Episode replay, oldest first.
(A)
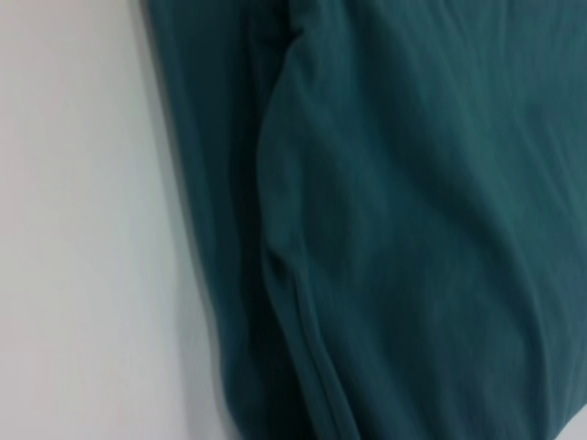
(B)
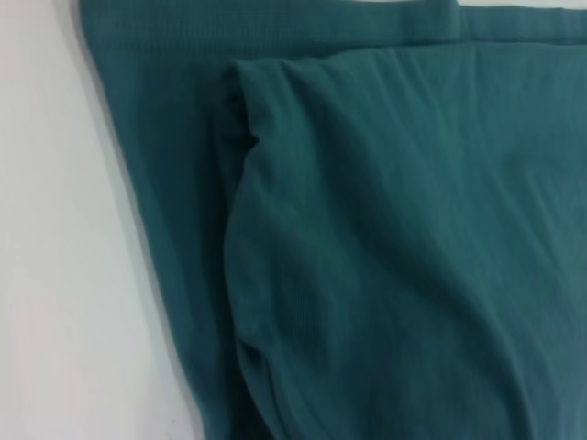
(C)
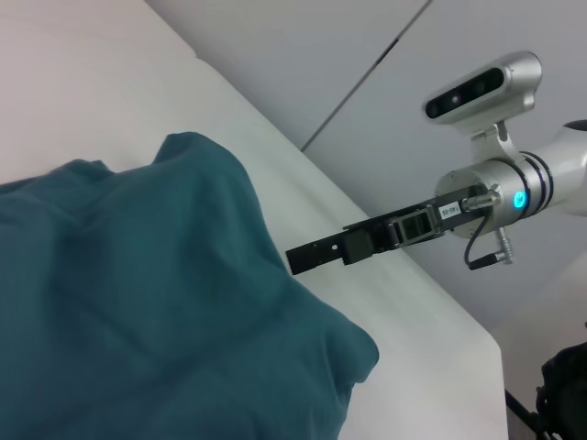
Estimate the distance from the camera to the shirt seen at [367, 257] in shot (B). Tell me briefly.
Estimated at 194 millimeters.
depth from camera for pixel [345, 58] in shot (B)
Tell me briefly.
Somewhere near 215 millimeters.
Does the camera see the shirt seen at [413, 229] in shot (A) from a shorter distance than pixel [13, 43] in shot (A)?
No.
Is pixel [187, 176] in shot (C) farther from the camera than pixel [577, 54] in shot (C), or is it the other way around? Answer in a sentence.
I think pixel [577, 54] in shot (C).
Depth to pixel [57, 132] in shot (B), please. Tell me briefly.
171 millimeters or so.
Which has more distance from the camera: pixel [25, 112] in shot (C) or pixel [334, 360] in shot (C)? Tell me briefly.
Probably pixel [25, 112] in shot (C).
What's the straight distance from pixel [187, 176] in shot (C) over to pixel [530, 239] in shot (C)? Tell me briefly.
About 603 millimeters.
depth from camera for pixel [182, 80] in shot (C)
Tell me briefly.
Roughly 688 millimeters from the viewpoint.
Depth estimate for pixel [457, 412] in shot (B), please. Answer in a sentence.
The camera is 193 millimeters from pixel [457, 412] in shot (B).
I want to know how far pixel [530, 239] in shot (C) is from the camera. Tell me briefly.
About 774 millimeters.
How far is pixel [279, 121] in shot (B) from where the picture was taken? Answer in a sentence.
That's 183 millimeters.
